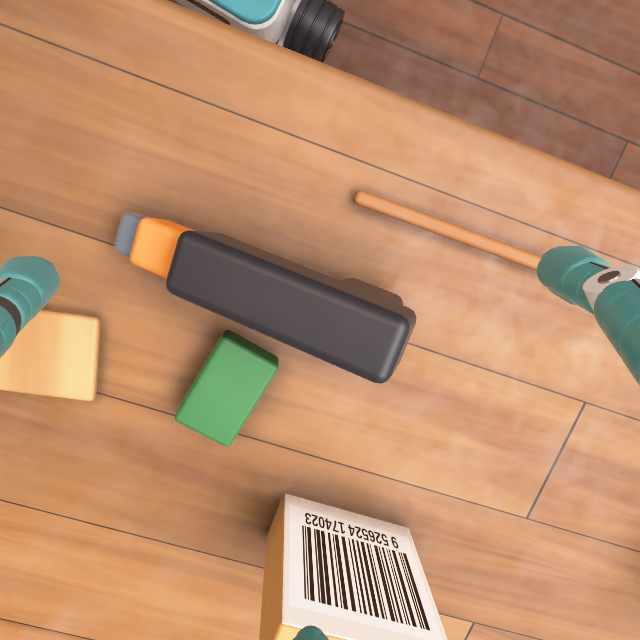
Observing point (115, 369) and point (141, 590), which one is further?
point (141, 590)

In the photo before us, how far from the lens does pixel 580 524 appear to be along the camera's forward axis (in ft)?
1.53

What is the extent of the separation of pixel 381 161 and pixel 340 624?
1.044ft

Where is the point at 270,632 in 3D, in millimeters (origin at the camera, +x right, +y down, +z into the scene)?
(-31, 199, 321)

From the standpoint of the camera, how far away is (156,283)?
1.277 ft

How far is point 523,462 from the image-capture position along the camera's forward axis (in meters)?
0.45

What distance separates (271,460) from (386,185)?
245 millimetres

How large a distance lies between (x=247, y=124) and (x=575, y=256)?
28.1cm

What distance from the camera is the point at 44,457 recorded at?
420mm

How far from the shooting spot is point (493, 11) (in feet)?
3.40

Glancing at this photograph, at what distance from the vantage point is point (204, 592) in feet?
1.51

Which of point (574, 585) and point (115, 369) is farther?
point (574, 585)

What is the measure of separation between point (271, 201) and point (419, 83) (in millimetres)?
835

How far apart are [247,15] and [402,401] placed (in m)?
0.55

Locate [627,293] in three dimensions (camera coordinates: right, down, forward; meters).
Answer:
(0.069, -0.006, 0.114)

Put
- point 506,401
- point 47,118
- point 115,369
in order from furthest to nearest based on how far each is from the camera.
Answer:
1. point 506,401
2. point 115,369
3. point 47,118

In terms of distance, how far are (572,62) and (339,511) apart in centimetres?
108.4

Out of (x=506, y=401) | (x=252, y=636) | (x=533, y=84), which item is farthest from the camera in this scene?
(x=533, y=84)

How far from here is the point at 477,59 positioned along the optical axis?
1.06 meters

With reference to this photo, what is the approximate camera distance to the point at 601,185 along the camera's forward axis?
39.0 cm

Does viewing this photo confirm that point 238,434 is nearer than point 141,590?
Yes

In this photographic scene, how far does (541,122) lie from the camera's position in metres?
1.10

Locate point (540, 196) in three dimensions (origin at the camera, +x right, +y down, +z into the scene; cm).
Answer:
(17.0, -9.5, 38.9)
